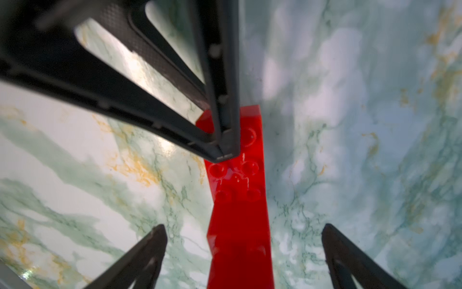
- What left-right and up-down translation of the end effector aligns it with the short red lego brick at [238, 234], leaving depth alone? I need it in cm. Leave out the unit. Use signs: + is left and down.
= [+0.0, -1.7]
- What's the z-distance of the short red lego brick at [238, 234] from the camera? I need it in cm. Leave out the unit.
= 7.6
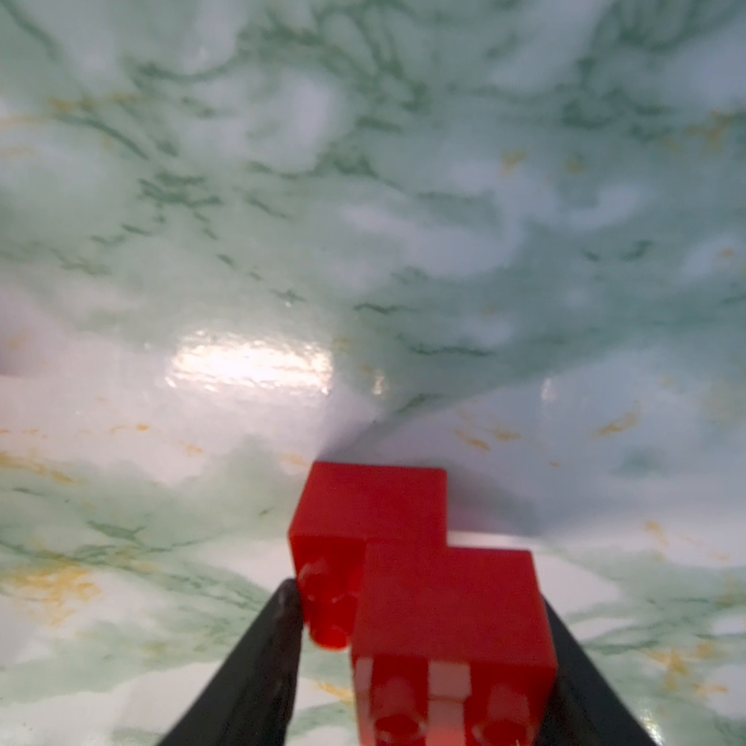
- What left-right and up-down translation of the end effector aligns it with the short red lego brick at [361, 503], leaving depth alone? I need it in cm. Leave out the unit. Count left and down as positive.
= [+0.6, -2.7]
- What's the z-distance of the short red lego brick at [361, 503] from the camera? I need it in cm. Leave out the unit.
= 8.5
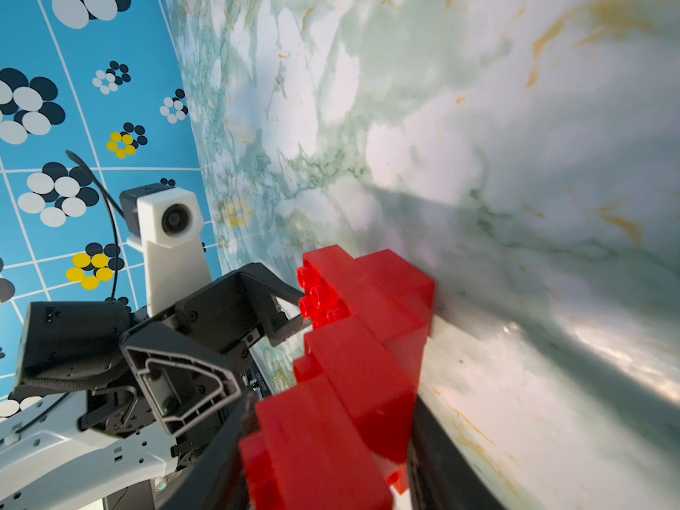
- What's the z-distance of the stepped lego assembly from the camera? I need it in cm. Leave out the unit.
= 6.1
